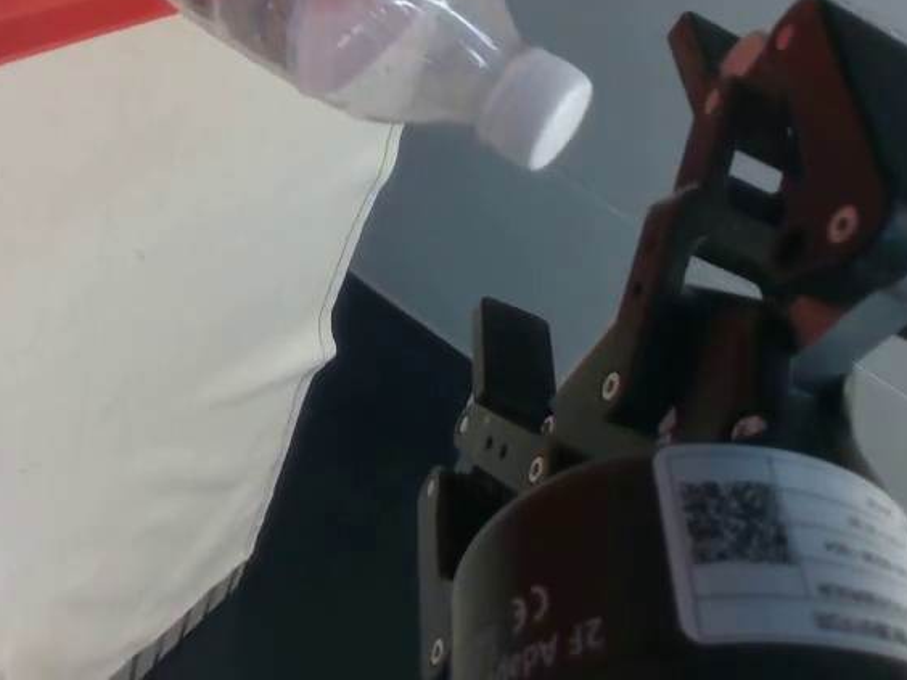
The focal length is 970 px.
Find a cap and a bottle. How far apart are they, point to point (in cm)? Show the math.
Cap: pixel (537, 105), depth ≈ 27.5 cm
Bottle: pixel (380, 13), depth ≈ 26.5 cm
Gap across the image ≈ 4.9 cm
Depth gap = 27.5 − 26.5 = 1.0 cm
Straight-line distance = √(gap across the image² + depth gap²) = √(4.9² + 1.0²) = 5.0 cm
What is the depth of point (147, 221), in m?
0.566
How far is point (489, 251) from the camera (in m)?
1.340
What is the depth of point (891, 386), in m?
1.124
